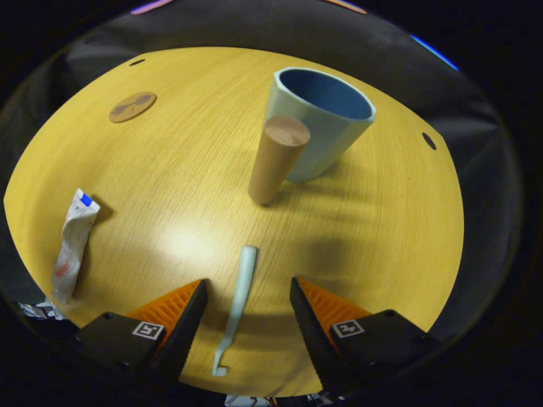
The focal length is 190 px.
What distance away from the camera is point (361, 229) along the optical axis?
17.6 cm

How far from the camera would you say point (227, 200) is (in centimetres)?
15.8

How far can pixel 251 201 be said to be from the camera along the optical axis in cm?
16.2

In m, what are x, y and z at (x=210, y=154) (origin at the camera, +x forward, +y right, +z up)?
(0.170, -0.061, 0.057)

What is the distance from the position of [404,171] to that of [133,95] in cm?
45.8

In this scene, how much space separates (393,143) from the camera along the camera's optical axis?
25.1 cm

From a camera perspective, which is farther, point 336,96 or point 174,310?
point 336,96

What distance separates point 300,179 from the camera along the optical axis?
16.8 centimetres

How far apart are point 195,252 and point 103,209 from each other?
0.118 meters

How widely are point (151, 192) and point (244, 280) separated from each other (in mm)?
125

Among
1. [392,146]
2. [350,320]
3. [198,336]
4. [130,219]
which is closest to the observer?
[350,320]

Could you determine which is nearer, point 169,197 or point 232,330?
point 232,330

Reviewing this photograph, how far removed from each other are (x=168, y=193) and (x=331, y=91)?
185 mm

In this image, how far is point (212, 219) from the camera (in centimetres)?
15.0

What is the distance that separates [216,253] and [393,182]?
242 mm

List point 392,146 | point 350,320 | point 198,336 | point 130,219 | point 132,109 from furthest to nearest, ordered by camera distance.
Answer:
point 392,146 → point 132,109 → point 130,219 → point 198,336 → point 350,320

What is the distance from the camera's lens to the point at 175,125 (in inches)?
6.88

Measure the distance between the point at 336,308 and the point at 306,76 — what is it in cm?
20.0

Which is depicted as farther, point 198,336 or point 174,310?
point 198,336

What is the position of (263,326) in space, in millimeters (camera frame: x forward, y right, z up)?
(126, -3, -123)

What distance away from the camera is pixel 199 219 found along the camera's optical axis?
0.147m

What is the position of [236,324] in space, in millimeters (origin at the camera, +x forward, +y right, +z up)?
(119, -26, -116)

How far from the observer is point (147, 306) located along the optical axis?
0.255 feet
